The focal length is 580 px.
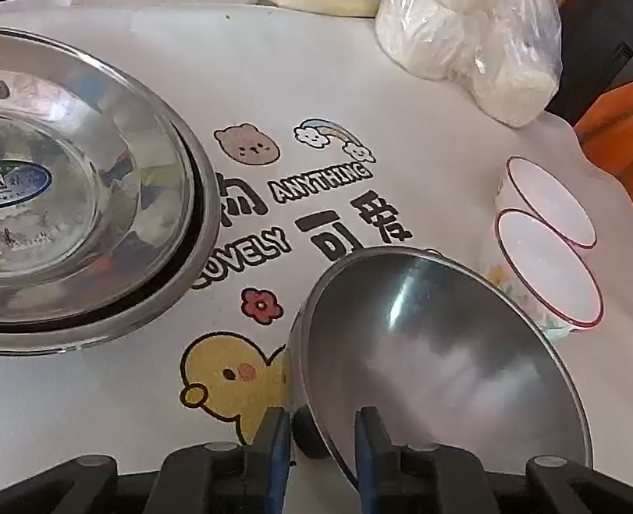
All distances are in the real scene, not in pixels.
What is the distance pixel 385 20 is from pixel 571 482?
50.7 cm

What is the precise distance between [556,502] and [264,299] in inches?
7.31

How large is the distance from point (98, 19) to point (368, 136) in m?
0.20

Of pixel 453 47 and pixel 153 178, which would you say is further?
pixel 453 47

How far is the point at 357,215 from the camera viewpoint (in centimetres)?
33.0

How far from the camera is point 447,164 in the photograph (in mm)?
440

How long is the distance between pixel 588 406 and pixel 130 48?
13.96 inches

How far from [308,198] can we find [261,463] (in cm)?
22.7

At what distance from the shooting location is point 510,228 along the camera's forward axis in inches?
13.34

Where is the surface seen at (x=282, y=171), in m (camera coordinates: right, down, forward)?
(-0.019, -0.047, 0.323)

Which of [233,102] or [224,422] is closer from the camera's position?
[224,422]

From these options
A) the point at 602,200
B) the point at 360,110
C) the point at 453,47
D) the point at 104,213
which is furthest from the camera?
the point at 602,200

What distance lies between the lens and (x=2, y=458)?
0.15 metres

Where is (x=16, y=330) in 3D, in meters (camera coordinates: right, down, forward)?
(-0.086, 0.020, 0.151)

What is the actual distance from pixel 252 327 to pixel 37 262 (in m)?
0.09

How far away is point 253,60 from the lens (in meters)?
0.39

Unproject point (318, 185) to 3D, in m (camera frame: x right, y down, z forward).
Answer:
(0.001, -0.041, 0.333)

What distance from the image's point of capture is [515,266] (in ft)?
1.01

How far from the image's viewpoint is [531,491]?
0.09 m

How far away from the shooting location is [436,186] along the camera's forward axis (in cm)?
40.6

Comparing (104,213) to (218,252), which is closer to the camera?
(104,213)

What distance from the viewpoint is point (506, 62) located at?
53.0cm

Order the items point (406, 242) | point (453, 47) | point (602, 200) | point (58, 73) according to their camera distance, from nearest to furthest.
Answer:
point (58, 73)
point (406, 242)
point (453, 47)
point (602, 200)
